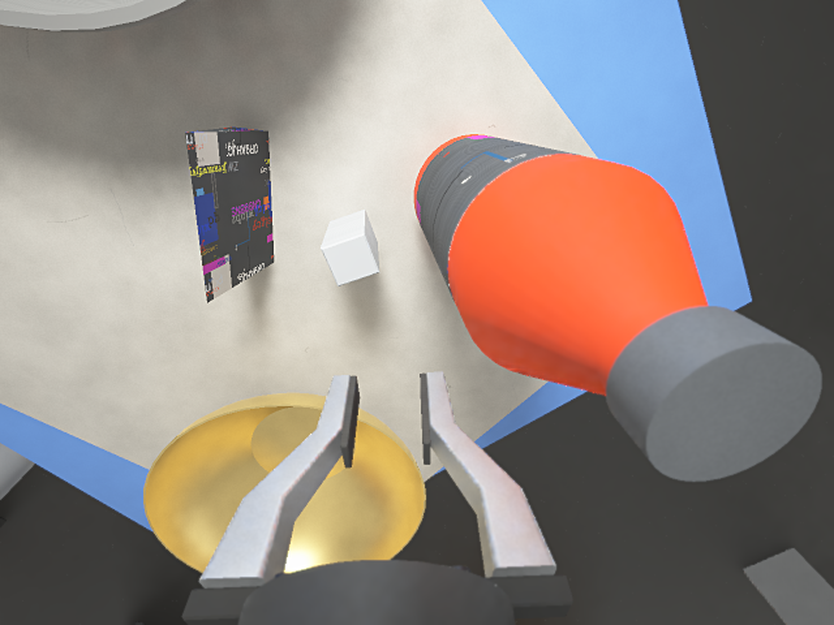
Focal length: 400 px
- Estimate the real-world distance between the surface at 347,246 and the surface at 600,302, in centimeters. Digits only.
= 13
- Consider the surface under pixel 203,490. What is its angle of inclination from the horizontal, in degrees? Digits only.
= 47
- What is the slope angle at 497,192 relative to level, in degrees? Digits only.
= 90
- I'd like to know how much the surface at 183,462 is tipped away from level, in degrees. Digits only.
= 52
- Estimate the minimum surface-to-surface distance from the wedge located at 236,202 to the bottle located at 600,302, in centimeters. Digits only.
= 8
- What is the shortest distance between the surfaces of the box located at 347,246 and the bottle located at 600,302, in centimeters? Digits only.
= 3
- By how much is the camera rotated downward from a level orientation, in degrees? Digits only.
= 63
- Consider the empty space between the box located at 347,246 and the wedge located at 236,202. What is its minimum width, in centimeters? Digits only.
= 3
